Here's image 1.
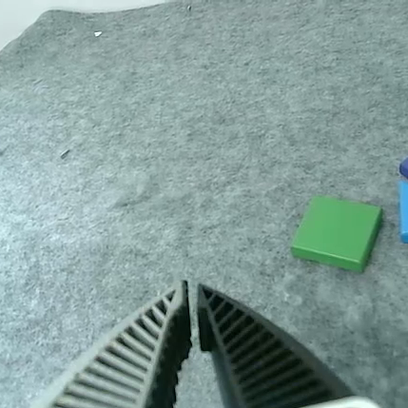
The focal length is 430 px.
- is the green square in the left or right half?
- right
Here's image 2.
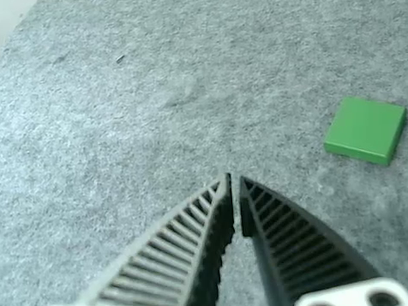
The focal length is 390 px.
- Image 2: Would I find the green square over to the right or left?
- right
